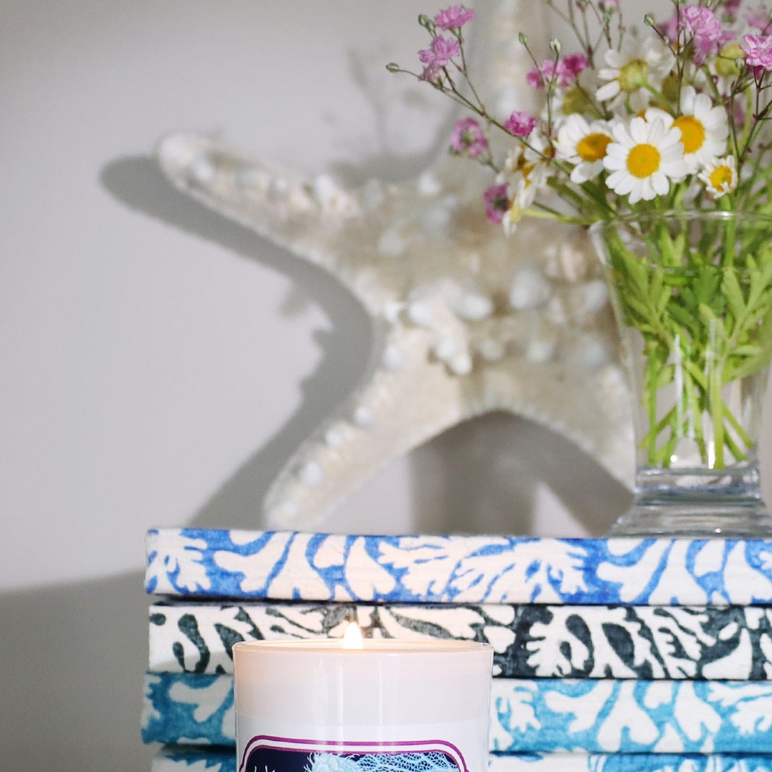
Using depth, how far is the white starfish at (436, 287) from the glass vase at (699, 360) in centimetres? Format: JSON
Answer: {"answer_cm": 11.2}
The flower bouquet at (710, 183) from the light blue floral notebook at (544, 567), distance in centimetres? Format: JSON
Answer: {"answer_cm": 12.5}
How far apart are the stack of notebooks at (603, 712) and point (685, 162) in real space, point to point in centimetres? Format: JSON
Answer: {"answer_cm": 16.2}
distance from camera to the stack of notebooks at (603, 712) in centimetres? Format: JSON
Answer: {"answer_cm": 48.9}
What's the camera's distance to the glass vase at (699, 360) in centimetres? Format: JSON
Answer: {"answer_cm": 55.8}
